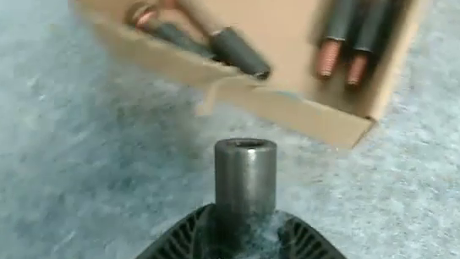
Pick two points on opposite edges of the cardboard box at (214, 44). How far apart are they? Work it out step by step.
Physical size ≈ 15.5 cm
Opposite edges: (106, 44), (408, 44)
Size in the image = 408 - 106 = 302 px
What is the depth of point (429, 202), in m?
0.204
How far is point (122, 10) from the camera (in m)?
0.212
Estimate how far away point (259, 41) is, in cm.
22.9
